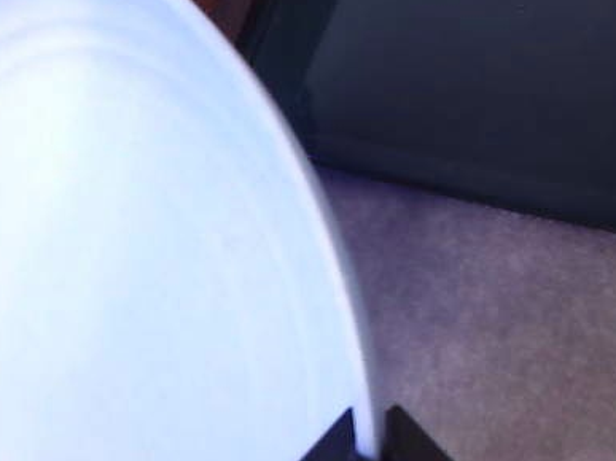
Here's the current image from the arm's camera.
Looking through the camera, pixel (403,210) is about 29.0 centimetres away.
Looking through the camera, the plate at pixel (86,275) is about 17.2 centimetres away.
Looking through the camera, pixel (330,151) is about 30.8 centimetres away.
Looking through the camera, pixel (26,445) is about 18.9 centimetres away.
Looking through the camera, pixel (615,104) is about 25.6 centimetres away.
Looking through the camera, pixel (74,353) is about 17.8 centimetres away.
